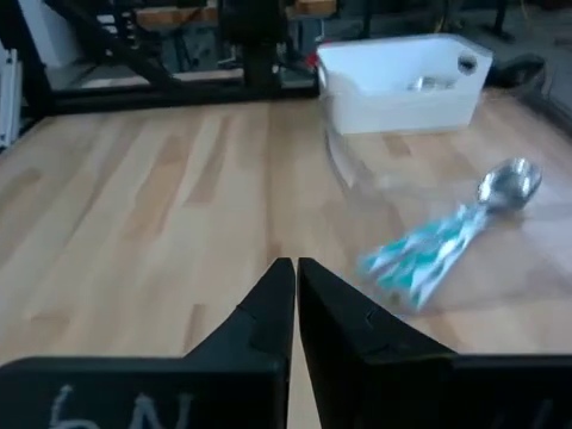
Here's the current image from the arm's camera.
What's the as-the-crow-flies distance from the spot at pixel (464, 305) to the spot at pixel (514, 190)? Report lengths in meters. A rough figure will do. 0.13 m.
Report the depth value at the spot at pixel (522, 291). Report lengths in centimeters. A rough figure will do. 29 cm.
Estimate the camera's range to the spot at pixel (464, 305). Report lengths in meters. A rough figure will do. 0.28 m.
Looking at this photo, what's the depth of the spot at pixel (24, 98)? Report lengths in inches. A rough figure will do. 23 in.
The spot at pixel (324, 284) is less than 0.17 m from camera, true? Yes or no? Yes.
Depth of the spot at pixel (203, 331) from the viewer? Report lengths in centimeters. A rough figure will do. 27 cm.
